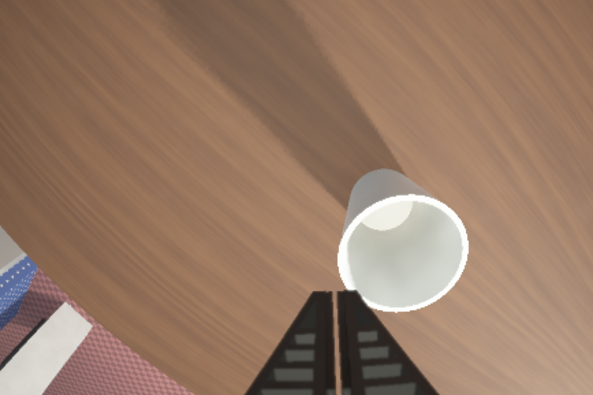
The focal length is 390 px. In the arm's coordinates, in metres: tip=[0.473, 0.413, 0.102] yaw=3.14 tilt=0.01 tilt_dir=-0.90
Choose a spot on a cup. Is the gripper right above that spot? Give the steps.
Cup: at (399, 243)
Spot straight below the gripper: (330, 147)
Offset right in the picture ≈ 0.046 m
Offset up in the picture ≈ -0.065 m
Picture right, in the arm's axes = (cos(yaw), sin(yaw)) = (cos(3.14), sin(3.14)) = (-1.000, 0.002)
Picture up, in the arm's axes = (-sin(yaw), cos(yaw)) = (-0.002, -1.000)
Move = offset right · picture right + offset up · picture up = 0.046 · (-1.000, 0.002) + (-0.065) · (-0.002, -1.000) = (-0.046, 0.065) m
Goal = tip + move = (0.473, 0.413) + (-0.046, 0.065) = (0.427, 0.478) m
Distance to move = √((-0.046)² + 0.065²) = 0.080 m
Lined up (within 0.02 m)? 0.080 ≥ 0.02, so no
